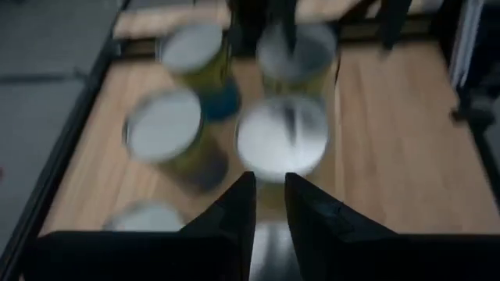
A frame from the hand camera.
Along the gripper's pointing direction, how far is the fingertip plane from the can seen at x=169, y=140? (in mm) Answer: approx. 87 mm
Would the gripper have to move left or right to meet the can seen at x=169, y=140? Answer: left
